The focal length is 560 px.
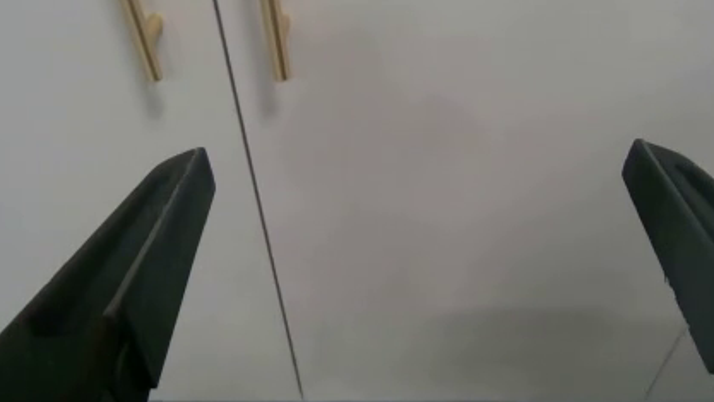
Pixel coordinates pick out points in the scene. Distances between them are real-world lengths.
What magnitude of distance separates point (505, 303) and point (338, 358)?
196 mm

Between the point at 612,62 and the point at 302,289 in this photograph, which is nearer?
the point at 612,62

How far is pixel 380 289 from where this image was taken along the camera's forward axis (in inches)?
20.81

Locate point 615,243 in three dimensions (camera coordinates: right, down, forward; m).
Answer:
(0.225, 0.037, 0.476)

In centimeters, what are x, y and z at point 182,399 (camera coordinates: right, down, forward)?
(-21.3, 24.3, 69.2)

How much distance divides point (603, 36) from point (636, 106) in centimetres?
6.5

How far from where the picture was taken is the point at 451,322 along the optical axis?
56.3 centimetres

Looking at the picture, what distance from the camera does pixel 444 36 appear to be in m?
0.35

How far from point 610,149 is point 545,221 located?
0.274ft

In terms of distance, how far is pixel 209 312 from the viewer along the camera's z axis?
55.9cm

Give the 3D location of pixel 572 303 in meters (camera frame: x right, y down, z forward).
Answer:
(0.210, 0.100, 0.537)

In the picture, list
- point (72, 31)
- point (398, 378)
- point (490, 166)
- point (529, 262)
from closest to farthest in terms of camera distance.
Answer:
point (72, 31), point (490, 166), point (529, 262), point (398, 378)

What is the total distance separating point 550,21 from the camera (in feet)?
1.11

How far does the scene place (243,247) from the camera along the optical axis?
1.614 ft

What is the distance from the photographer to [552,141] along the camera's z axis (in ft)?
1.32

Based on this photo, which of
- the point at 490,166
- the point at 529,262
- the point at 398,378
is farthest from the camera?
the point at 398,378

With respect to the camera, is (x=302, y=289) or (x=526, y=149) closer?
(x=526, y=149)

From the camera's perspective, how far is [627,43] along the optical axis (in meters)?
0.35

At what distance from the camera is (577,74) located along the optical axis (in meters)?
0.36

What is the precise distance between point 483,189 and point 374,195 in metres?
0.09

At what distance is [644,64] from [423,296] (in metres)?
0.28

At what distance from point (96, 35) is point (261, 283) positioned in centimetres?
26.1

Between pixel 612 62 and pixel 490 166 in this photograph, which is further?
pixel 490 166
